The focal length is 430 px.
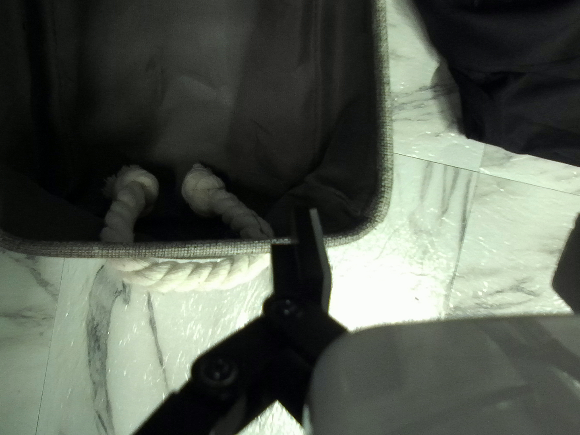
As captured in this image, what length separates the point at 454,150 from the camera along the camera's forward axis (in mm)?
369

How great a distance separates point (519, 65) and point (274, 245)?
11.62 inches

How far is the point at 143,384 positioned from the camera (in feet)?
1.055

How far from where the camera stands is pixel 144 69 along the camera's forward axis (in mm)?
298

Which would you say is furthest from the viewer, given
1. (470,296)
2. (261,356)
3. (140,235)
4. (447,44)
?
(470,296)

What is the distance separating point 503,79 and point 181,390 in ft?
1.120

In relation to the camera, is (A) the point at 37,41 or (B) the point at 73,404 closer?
(A) the point at 37,41

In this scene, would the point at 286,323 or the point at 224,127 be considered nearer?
the point at 286,323

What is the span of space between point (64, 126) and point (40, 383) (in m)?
0.187

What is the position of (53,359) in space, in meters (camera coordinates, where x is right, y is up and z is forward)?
(-0.173, -0.104, 0.302)

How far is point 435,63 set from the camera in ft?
1.172

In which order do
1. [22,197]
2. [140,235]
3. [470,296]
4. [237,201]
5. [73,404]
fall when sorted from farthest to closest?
[470,296] > [73,404] > [237,201] > [140,235] > [22,197]

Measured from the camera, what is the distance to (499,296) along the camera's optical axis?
0.394m

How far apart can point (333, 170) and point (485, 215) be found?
0.610 feet

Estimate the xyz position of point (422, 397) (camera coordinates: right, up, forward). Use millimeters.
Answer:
(20, -27, 65)

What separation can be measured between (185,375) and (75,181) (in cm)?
16.7

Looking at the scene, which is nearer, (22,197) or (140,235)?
(22,197)

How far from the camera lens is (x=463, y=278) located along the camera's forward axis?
383 millimetres

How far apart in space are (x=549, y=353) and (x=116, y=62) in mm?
302

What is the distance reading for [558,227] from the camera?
40.2 cm

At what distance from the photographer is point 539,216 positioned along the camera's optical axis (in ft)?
1.300

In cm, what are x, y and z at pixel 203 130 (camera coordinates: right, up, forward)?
(-6.3, 6.3, 31.2)

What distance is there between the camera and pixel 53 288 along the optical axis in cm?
29.8
